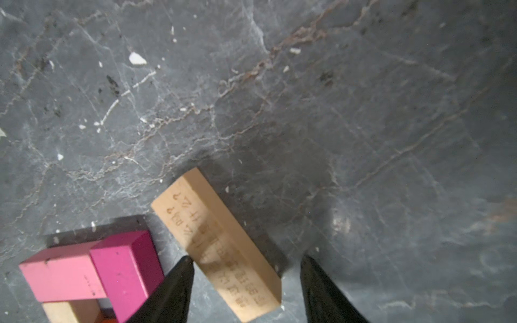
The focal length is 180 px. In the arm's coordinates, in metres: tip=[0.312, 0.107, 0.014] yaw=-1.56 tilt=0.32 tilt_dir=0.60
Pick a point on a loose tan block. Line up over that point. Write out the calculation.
Loose tan block: at (217, 237)
Going straight down, the gripper lands at: (250, 264)
Error right in the picture ≈ -0.014 m
Error up in the picture ≈ 0.019 m
Picture right, in the arm's axes = (cos(yaw), sin(yaw)) = (cos(-1.56), sin(-1.56)) = (0.011, -1.000)
Picture up, in the arm's axes = (-sin(yaw), cos(yaw)) = (1.000, 0.011)
Move = error right · picture right + error up · picture up = -0.014 · (0.011, -1.000) + 0.019 · (1.000, 0.011) = (0.019, 0.014) m
Goal = tip + move = (0.312, 0.107) + (0.019, 0.014) = (0.331, 0.121) m
Distance to move = √(0.019² + 0.014²) = 0.024 m
Lined up to begin with (within 0.02 m)? 0.024 ≥ 0.02, so no
